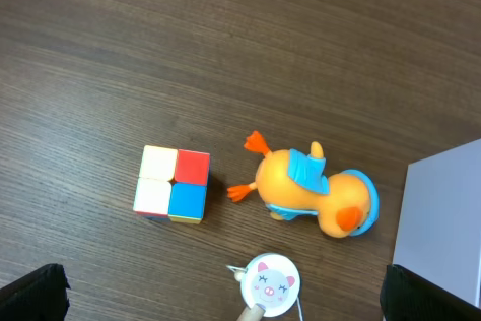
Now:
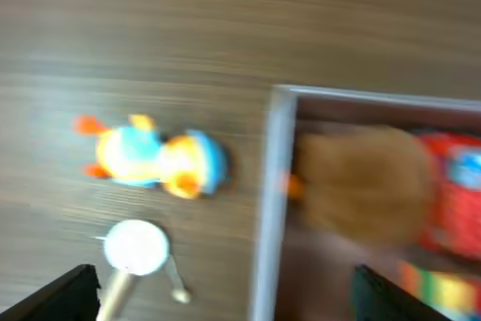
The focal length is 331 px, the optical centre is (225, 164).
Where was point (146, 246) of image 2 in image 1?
[282, 285]
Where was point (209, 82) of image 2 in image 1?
[348, 129]
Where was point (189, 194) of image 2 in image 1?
[341, 233]
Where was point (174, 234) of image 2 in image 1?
[303, 275]
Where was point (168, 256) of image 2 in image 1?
[297, 300]
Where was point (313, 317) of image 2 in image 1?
out of view
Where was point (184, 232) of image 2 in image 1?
[313, 274]
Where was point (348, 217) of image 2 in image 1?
out of view
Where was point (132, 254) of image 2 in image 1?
[267, 292]
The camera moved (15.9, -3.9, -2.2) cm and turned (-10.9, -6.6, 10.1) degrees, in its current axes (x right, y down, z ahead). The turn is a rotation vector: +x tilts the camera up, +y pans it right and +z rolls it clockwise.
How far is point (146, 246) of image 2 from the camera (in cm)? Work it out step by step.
In image 1: (282, 285)
Lens distortion: small
Corrected for the turn = (282, 285) rotated by (10.9, 6.6, -10.1) degrees = (333, 205)
Disparity in x = 333 - 146 = 187 px
Pixels from centre = 333 - 225 = 108 px
Depth = (focal length * move right - pixels from centre * move ahead) / disparity = (331 * 15.9 - 108 * (-2.2)) / 187 = (5262.9 - (-237.6)) / 187 = 5500.5 / 187 = 29.4 cm
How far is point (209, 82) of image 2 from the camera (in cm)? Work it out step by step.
In image 1: (348, 129)
Lens distortion: small
Corrected for the turn = (348, 129) rotated by (10.9, 6.6, -10.1) degrees = (386, 33)
Disparity in x = 386 - 209 = 177 px
Pixels from centre = 386 - 225 = 161 px
Depth = (focal length * move right - pixels from centre * move ahead) / disparity = (331 * 15.9 - 161 * (-2.2)) / 177 = (5262.9 - (-354.2)) / 177 = 5617.1 / 177 = 31.7 cm
